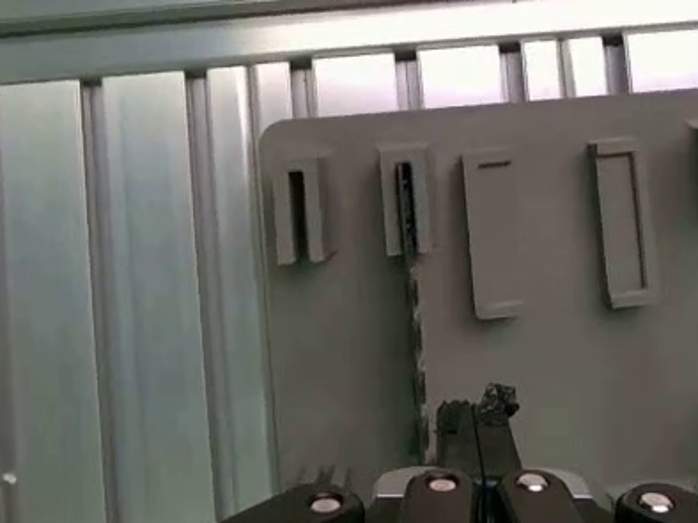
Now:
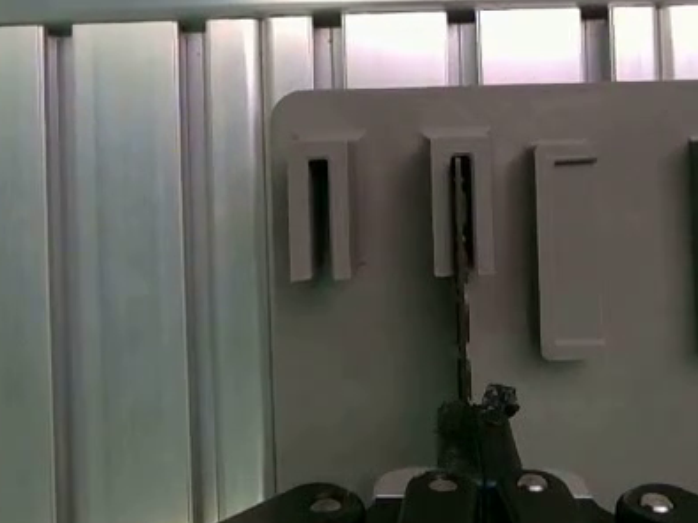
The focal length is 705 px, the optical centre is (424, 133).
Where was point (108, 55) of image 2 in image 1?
[131, 101]
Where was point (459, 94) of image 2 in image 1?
[404, 117]
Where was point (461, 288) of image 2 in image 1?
[408, 265]
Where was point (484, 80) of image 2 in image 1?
[426, 105]
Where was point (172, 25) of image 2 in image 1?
[180, 74]
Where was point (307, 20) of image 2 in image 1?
[285, 65]
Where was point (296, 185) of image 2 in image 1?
[280, 192]
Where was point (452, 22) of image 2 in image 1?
[400, 60]
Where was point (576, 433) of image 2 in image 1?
[511, 379]
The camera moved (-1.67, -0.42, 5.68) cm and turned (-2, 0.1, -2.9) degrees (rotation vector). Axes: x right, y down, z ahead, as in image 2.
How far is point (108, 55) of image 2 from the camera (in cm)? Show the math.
Match in image 1: (131, 101)
Lens distortion: small
Without the rotation = (131, 101) rotated by (2, -0.1, 2.9) degrees = (131, 61)
Parallax in x = 131 − 108 = 23 px
Pixels from centre = 131 − 424 = -293 px
Depth = (focal length × move right − pixels from centre × move ahead) / parallax = (705 × (-1.67) − (-293) × 5.68) / 23 = (-1177.35 − (-1664.24)) / 23 = 486.89 / 23 = 21.2 cm
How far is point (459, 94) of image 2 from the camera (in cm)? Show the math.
Match in image 1: (404, 117)
Lens distortion: small
Without the rotation = (404, 117) rotated by (2, -0.1, 2.9) degrees = (404, 91)
Parallax in x = 404 − 459 = -55 px
Pixels from centre = 404 − 424 = -20 px
Depth = (focal length × move right − pixels from centre × move ahead) / parallax = (705 × (-1.67) − (-20) × 5.68) / (-55) = (-1177.35 − (-113.6)) / (-55) = -1063.75 / (-55) = 19.3 cm
